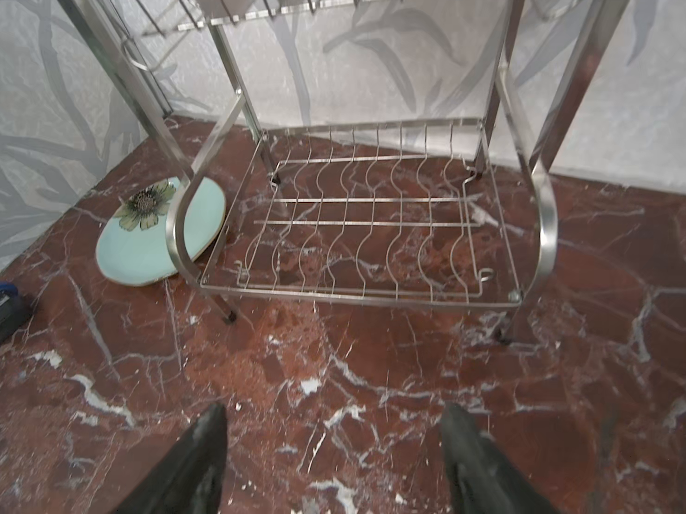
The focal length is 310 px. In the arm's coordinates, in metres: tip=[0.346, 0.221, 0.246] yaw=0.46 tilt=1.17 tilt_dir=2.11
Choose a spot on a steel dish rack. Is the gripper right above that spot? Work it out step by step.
Steel dish rack: at (364, 207)
Where the gripper would land: (375, 482)
Error right in the picture ≈ 0.014 m (measured in the arm's xy plane; from this camera angle, the point appears left of the landing spot)
Error up in the picture ≈ 0.306 m
Picture right, in the arm's axes = (cos(yaw), sin(yaw)) = (cos(0.46), sin(0.46)) = (0.896, 0.444)
Picture up, in the arm's axes = (-sin(yaw), cos(yaw)) = (-0.444, 0.896)
Move = error right × picture right + error up × picture up = 0.014 × (0.896, 0.444) + 0.306 × (-0.444, 0.896) = (-0.123, 0.280) m
Target = tip + move = (0.346, 0.221) + (-0.123, 0.280) = (0.223, 0.501) m
Length of the move = √((-0.123)² + 0.280²) = 0.306 m
Lined up (within 0.02 m)? 0.306 ≥ 0.02, so no
